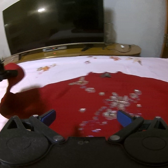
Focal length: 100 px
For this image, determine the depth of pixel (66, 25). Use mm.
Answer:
I'd say 816 mm.
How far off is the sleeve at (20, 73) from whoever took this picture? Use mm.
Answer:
Maybe 203 mm.
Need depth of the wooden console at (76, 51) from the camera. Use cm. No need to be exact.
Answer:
I'd say 91 cm.
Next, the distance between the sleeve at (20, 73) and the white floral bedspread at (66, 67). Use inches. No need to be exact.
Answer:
It's about 11 in.
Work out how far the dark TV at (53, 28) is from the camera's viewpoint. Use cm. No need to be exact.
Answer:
Roughly 83 cm from the viewpoint.
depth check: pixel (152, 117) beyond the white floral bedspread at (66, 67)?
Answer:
no
